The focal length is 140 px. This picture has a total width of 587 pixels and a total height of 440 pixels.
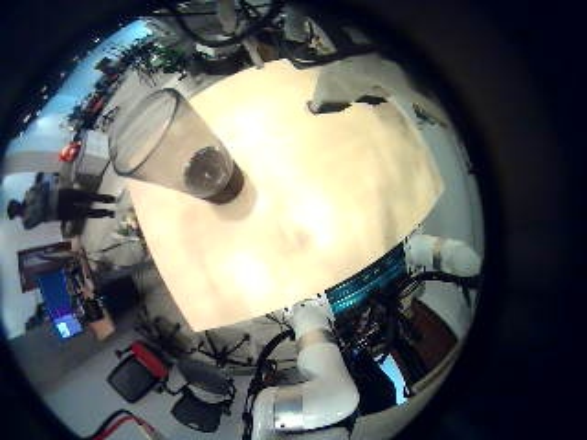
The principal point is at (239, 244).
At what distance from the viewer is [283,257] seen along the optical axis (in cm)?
33.1

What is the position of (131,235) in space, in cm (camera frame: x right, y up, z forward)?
(-105.0, 7.9, 111.6)

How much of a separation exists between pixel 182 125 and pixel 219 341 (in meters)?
1.78

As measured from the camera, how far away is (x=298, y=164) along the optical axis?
292 mm

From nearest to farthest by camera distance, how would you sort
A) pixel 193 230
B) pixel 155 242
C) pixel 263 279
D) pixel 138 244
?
pixel 263 279 < pixel 193 230 < pixel 155 242 < pixel 138 244

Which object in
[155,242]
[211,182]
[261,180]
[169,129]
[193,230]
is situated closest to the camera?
[169,129]

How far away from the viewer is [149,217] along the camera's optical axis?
426 millimetres

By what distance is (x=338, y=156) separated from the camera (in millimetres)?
260

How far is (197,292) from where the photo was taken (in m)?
0.41

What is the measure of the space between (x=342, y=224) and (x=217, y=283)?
368 millimetres

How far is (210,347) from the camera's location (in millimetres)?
1388

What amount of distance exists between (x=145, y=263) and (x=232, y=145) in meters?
1.21

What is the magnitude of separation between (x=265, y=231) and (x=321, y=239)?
141 millimetres

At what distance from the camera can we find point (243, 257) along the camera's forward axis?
14.08 inches

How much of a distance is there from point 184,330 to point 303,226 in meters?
1.81

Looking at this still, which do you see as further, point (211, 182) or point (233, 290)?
point (233, 290)

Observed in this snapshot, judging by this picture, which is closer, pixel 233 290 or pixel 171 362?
pixel 233 290

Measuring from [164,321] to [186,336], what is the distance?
35.8 cm

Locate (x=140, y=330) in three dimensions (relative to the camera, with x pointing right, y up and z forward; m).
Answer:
(-1.504, -1.330, 1.562)

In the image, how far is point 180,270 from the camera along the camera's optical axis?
416 mm

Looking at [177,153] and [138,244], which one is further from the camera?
[138,244]

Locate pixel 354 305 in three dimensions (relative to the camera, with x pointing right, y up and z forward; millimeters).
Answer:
(376, -201, 336)

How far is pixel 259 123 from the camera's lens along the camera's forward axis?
29.7cm
